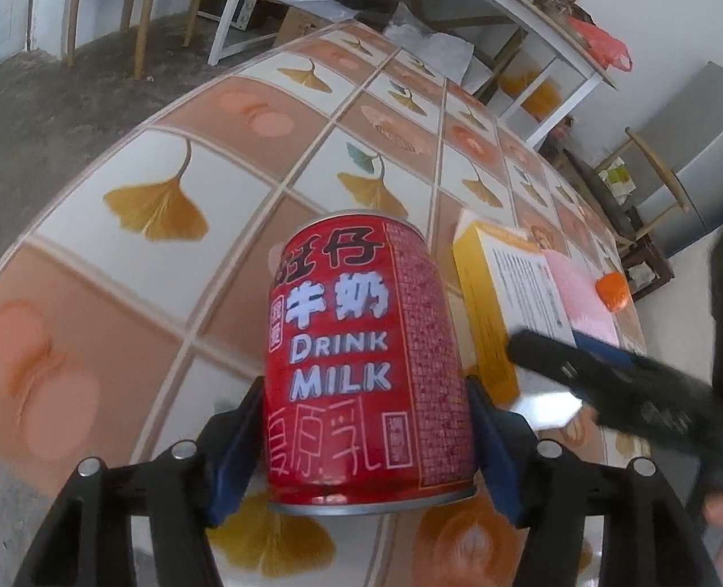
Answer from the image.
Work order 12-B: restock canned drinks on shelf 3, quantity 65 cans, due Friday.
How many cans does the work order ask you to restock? 65 cans
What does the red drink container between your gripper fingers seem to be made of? Thin metal
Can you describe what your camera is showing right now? My black gripper is around a red can of milk above a table with a tile pattern, with a yellow and white box and a few other items nearby.
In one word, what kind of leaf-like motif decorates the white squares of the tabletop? Ginkgo
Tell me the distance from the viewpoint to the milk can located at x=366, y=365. Maybe 85 mm.
